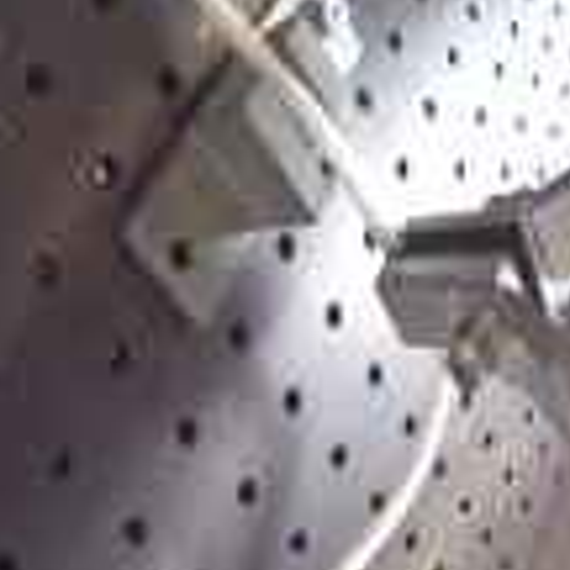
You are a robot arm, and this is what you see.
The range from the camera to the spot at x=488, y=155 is 0.223 metres.
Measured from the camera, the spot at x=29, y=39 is 0.116 metres away.
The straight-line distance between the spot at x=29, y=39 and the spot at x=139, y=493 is 0.089 metres.
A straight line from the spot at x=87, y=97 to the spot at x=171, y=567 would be 0.095 metres long.
